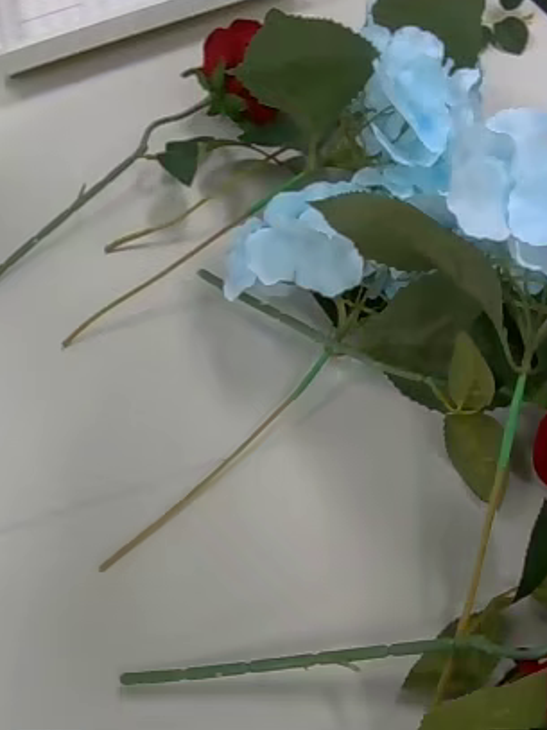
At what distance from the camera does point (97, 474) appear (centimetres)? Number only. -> 41.1
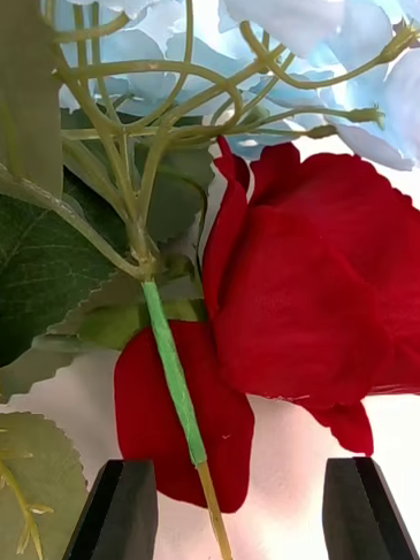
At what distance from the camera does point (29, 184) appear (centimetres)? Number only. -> 9.2
